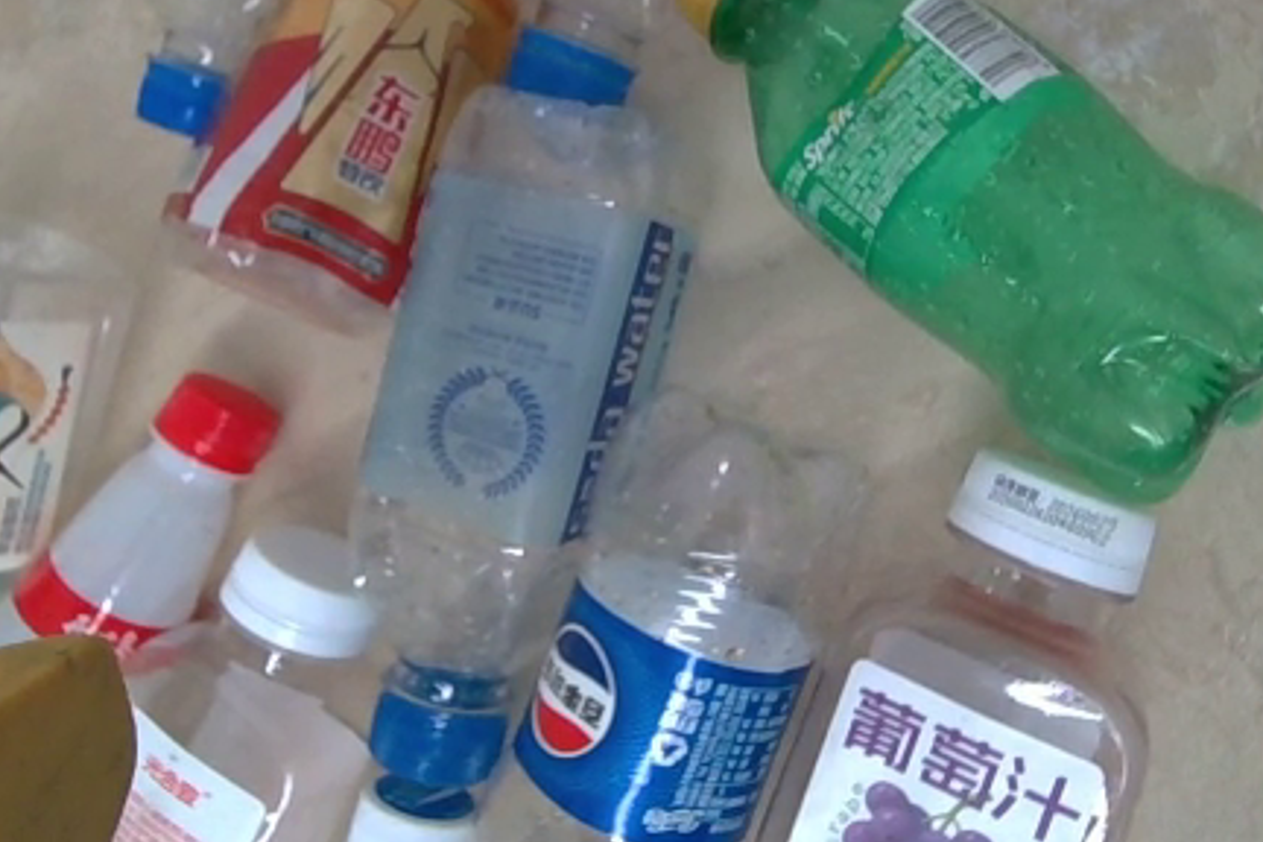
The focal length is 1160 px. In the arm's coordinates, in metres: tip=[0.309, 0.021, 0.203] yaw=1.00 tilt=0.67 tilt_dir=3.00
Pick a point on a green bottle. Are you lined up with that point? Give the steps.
Green bottle: at (1124, 293)
Where the gripper would land if lowered straight down: (942, 534)
Error right in the picture: about 0.038 m
Error up in the picture: about 0.046 m
Picture right, in the arm's axes = (cos(yaw), sin(yaw)) = (cos(1.00), sin(1.00)) = (0.540, 0.841)
Picture up, in the arm's axes = (-sin(yaw), cos(yaw)) = (-0.841, 0.540)
Move = error right * picture right + error up * picture up = 0.038 * (0.540, 0.841) + 0.046 * (-0.841, 0.540) = (-0.018, 0.057) m
Target = tip + move = (0.309, 0.021) + (-0.018, 0.057) = (0.291, 0.078) m
Length of the move = sqrt((-0.018)^2 + 0.057^2) = 0.060 m
Lined up (within 0.02 m)? 0.060 >= 0.02, so no
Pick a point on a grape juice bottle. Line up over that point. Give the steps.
Grape juice bottle: at (954, 796)
Where the gripper would land if lowered straight down: (942, 534)
Error right in the picture: about 0.003 m
Error up in the picture: about -0.051 m
Picture right, in the arm's axes = (cos(yaw), sin(yaw)) = (cos(1.00), sin(1.00)) = (0.540, 0.841)
Picture up, in the arm's axes = (-sin(yaw), cos(yaw)) = (-0.841, 0.540)
Move = error right * picture right + error up * picture up = 0.003 * (0.540, 0.841) + (-0.051) * (-0.841, 0.540) = (0.045, -0.025) m
Target = tip + move = (0.309, 0.021) + (0.045, -0.025) = (0.354, -0.004) m
Length of the move = sqrt(0.045^2 + (-0.025)^2) = 0.051 m
Lined up to begin with (within 0.02 m)? 0.051 >= 0.02, so no
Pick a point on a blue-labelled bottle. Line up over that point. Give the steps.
Blue-labelled bottle: at (554, 258)
Where the gripper would land if lowered straight down: (942, 534)
Error right in the picture: about -0.080 m
Error up in the picture: about 0.059 m
Picture right, in the arm's axes = (cos(yaw), sin(yaw)) = (cos(1.00), sin(1.00)) = (0.540, 0.841)
Picture up, in the arm's axes = (-sin(yaw), cos(yaw)) = (-0.841, 0.540)
Move = error right * picture right + error up * picture up = -0.080 * (0.540, 0.841) + 0.059 * (-0.841, 0.540) = (-0.093, -0.035) m
Target = tip + move = (0.309, 0.021) + (-0.093, -0.035) = (0.216, -0.014) m
Length of the move = sqrt((-0.093)^2 + (-0.035)^2) = 0.099 m
Lined up to begin with (within 0.02 m)? 0.099 >= 0.02, so no
